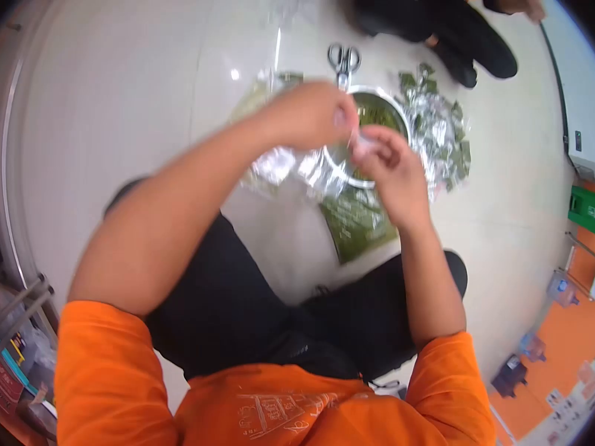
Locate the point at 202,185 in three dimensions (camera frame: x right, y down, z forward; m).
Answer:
(-0.073, -0.029, 0.165)

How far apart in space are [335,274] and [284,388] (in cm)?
41.0

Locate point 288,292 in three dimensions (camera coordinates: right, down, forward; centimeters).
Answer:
(-2.5, 20.2, 65.1)

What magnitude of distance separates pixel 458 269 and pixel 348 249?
0.290 metres

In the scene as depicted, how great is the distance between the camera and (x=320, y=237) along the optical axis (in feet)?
1.963

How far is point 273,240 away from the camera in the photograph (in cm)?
58.8

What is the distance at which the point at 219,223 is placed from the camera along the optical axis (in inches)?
12.39

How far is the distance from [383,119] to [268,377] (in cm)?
59.3

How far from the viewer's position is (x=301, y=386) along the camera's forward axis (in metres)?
0.274

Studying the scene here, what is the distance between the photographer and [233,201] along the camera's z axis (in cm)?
53.4

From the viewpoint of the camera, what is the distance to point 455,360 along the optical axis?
214 millimetres

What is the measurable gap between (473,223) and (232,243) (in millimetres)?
844

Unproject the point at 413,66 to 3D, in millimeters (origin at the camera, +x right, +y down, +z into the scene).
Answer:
(345, -465, 495)

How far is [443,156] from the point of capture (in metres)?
0.557

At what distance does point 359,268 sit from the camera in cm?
64.3

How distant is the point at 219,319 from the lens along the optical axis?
1.034 feet
